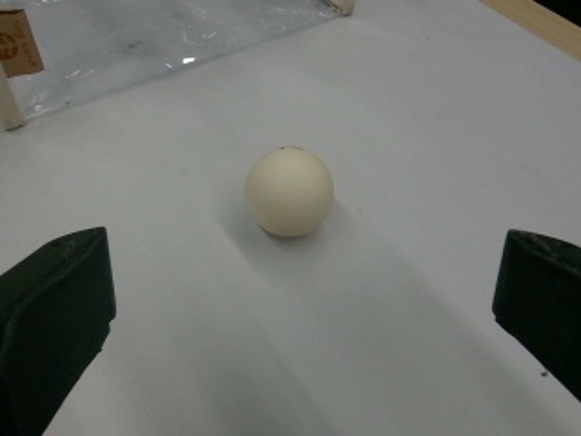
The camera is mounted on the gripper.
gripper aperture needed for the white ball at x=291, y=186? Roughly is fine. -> about 38 mm
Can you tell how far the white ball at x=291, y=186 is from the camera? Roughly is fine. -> about 161 mm
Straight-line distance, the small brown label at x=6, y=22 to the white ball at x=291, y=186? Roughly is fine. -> about 147 mm
